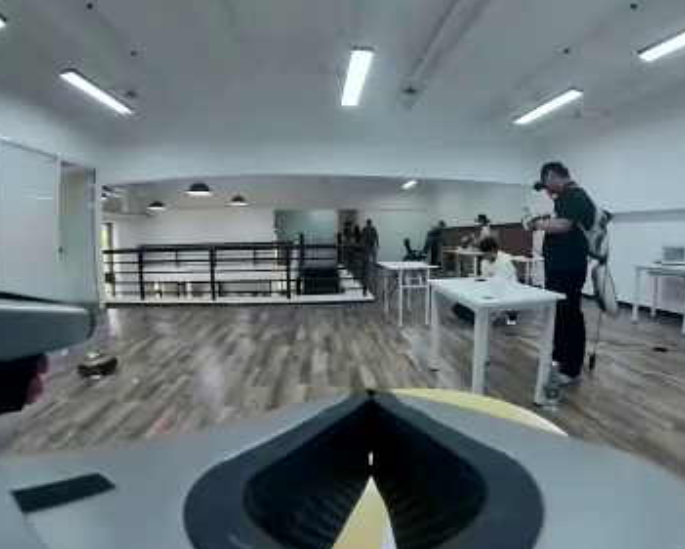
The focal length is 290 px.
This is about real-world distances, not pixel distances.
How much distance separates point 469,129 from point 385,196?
198.1 centimetres

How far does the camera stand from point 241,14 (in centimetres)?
248.7

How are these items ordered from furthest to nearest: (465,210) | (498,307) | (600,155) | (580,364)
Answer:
(465,210) → (600,155) → (580,364) → (498,307)

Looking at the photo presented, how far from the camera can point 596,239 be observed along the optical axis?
1590mm

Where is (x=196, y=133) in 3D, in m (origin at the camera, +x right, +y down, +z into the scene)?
(-2.386, -2.196, 4.196)

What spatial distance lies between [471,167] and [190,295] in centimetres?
542.2

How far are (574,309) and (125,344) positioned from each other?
4186 millimetres

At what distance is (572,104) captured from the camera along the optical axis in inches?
130.24

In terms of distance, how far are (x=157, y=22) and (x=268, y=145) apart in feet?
7.59

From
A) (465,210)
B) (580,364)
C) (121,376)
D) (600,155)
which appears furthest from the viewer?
(465,210)

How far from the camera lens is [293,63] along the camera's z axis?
3.40 m

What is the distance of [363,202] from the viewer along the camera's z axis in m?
5.38

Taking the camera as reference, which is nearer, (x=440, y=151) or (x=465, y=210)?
(x=440, y=151)

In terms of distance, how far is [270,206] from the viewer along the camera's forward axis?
5265mm

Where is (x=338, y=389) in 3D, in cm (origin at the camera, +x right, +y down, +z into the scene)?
(-3.7, 85.2, 212.2)

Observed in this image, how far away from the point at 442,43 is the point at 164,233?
5412mm

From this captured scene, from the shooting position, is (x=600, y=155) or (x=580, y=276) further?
(x=600, y=155)

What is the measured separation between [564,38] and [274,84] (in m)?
3.98

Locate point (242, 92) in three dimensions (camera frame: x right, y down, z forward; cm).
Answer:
(-164.9, -285.8, 412.1)

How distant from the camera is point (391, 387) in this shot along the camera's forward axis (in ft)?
6.92

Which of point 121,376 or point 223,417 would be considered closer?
point 223,417

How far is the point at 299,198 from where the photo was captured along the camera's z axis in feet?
17.35

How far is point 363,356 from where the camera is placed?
2693 millimetres
